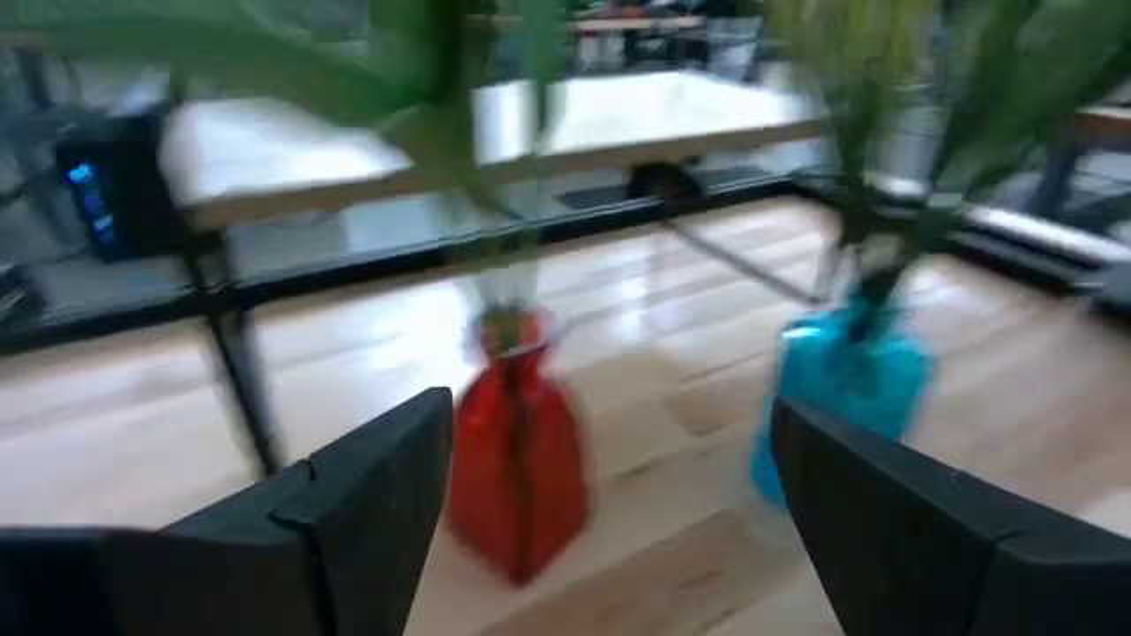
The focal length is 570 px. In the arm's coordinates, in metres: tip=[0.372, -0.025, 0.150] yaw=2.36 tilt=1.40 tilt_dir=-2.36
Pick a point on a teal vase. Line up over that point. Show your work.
Teal vase: pixel (854, 393)
Going straight down, the gripper lands: below the image
Gap right in the image ≈ 0.121 m
Gap up in the image ≈ 0.120 m
Image right, in the arm's axes = (cos(yaw), sin(yaw)) = (cos(2.36), sin(2.36)) = (-0.710, 0.704)
Image up, in the arm's axes = (-sin(yaw), cos(yaw)) = (-0.704, -0.710)
Move = gap right × image right + gap up × image up = 0.121 × (-0.710, 0.704) + 0.120 × (-0.704, -0.710) = (-0.170, 0.000) m
Target = tip + move = (0.372, -0.025) + (-0.170, 0.000) = (0.202, -0.025) m
Distance to move = √((-0.170)² + 0.000²) = 0.170 m
Already lined up (within 0.02 m)? 0.170 ≥ 0.02, so no
